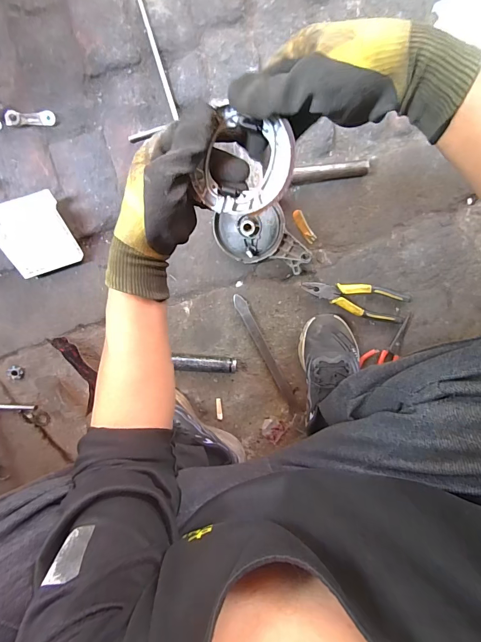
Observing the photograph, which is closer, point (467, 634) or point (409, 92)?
point (467, 634)

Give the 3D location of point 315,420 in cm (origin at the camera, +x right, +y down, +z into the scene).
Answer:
(12.6, 16.7, 58.3)

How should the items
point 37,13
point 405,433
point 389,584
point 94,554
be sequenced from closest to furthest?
1. point 389,584
2. point 94,554
3. point 405,433
4. point 37,13

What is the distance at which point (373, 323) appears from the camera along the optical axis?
0.663 metres

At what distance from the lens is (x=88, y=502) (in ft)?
0.956

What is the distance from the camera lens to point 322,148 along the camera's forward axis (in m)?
0.637

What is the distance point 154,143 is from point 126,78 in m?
0.398

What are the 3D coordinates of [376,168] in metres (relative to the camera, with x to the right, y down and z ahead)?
(0.253, -0.284, 0.649)

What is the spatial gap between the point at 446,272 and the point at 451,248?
47mm

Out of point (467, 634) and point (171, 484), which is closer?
point (467, 634)

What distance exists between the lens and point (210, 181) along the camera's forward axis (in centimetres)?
34.4

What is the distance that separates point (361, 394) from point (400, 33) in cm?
38.0

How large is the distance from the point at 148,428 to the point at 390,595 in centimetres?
24.6

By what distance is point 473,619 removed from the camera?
0.168m

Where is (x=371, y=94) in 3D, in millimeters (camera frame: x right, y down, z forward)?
(101, -174, 268)

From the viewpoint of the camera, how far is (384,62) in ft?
0.820

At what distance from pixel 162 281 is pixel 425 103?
0.275m

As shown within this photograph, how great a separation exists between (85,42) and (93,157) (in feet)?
0.609

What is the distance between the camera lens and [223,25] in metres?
0.604

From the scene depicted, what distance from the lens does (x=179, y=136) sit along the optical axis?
0.994 feet

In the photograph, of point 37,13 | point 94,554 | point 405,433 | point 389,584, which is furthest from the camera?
point 37,13

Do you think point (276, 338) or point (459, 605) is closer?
point (459, 605)

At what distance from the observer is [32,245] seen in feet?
1.963
